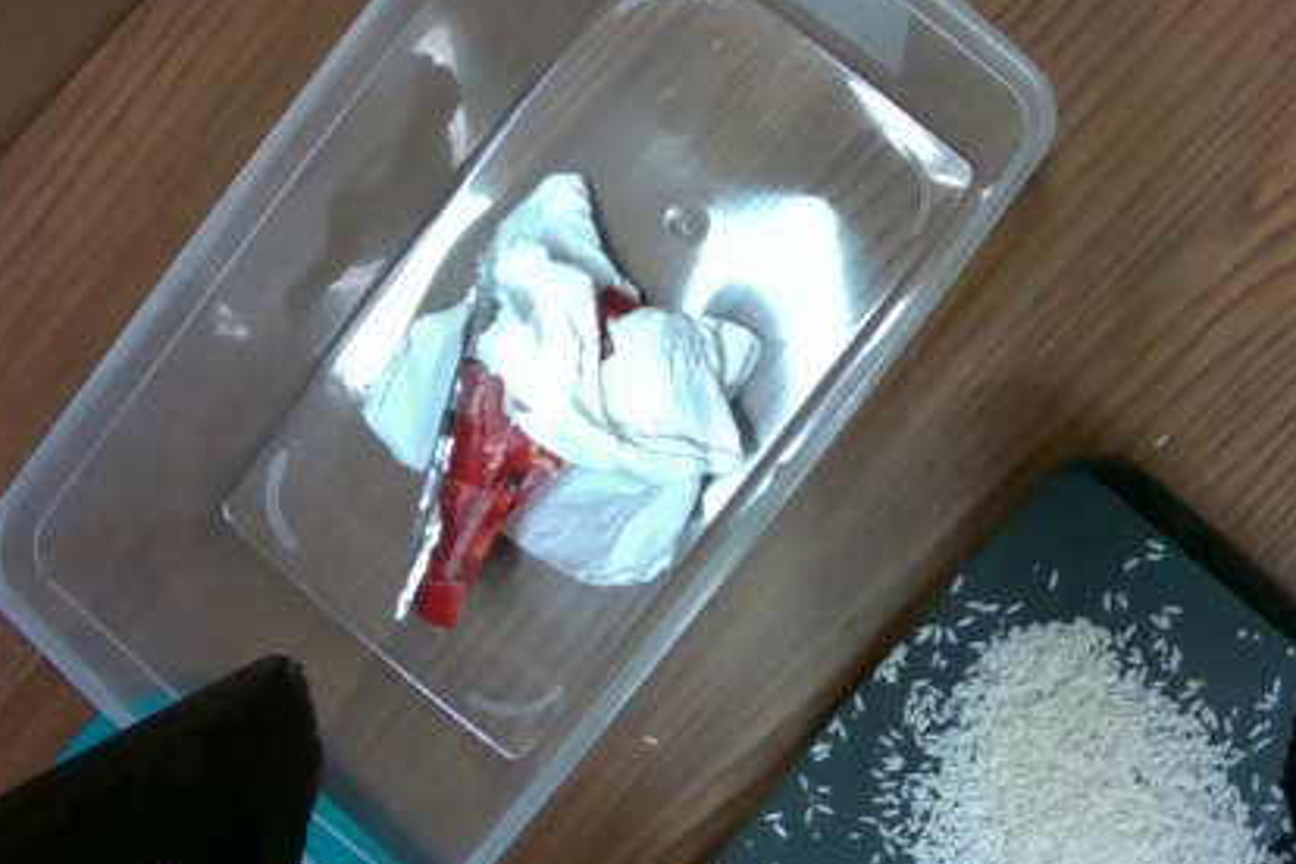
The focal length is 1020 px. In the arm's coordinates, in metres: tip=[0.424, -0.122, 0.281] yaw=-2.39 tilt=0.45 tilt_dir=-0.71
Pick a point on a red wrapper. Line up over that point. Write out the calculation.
Red wrapper: at (474, 480)
Going straight down, the gripper lands at: (843, 452)
Gap right in the picture ≈ -0.131 m
Gap up in the picture ≈ -0.009 m
Picture right, in the arm's axes = (cos(yaw), sin(yaw)) = (cos(-2.39), sin(-2.39)) = (-0.731, -0.683)
Picture up, in the arm's axes = (-sin(yaw), cos(yaw)) = (0.683, -0.731)
Move = gap right × picture right + gap up × picture up = -0.131 × (-0.731, -0.683) + (-0.009) × (0.683, -0.731) = (0.090, 0.096) m
Target = tip + move = (0.424, -0.122) + (0.090, 0.096) = (0.514, -0.026) m
Length of the move = √(0.090² + 0.096²) = 0.132 m
Lined up before moving (within 0.02 m)? 0.132 ≥ 0.02, so no
